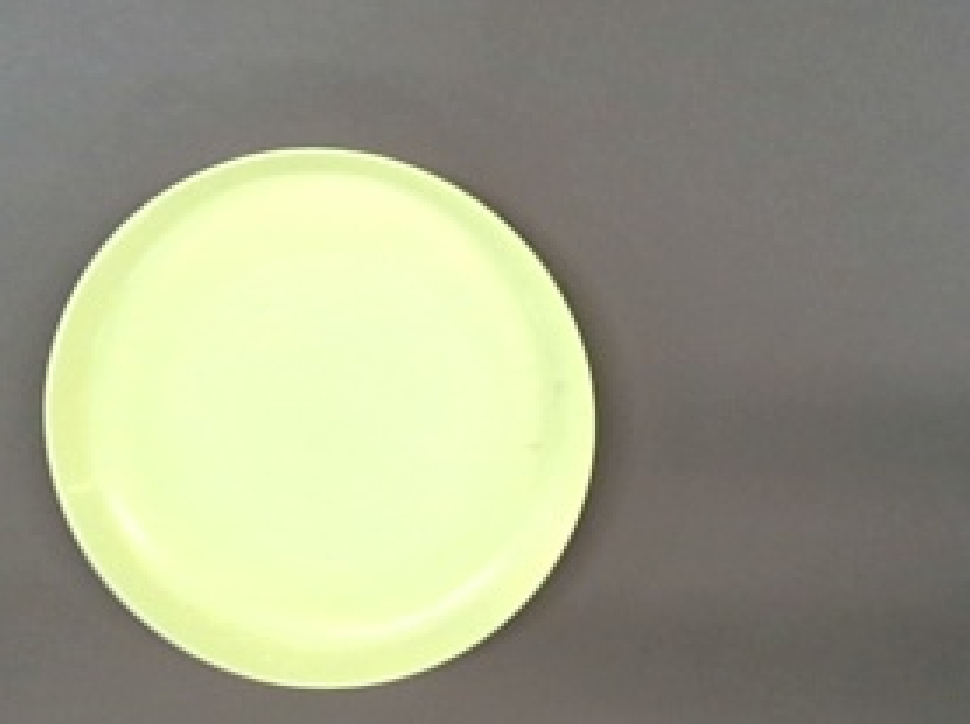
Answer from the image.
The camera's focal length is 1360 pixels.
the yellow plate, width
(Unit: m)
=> Somewhere near 0.187 metres.
